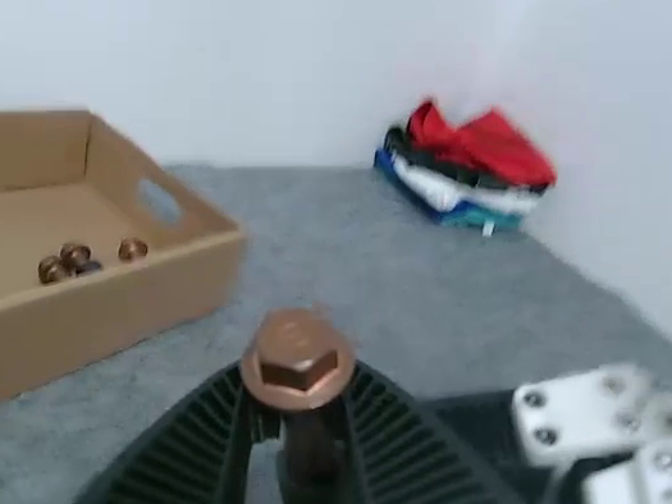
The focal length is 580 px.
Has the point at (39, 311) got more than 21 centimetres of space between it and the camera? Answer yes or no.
Yes.

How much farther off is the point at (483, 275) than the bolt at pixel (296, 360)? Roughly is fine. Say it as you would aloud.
Fifty-two centimetres.

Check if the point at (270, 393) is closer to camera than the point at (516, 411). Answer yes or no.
Yes.

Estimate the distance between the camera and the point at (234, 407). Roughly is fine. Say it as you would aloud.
Eleven centimetres.

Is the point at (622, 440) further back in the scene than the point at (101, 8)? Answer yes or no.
No.

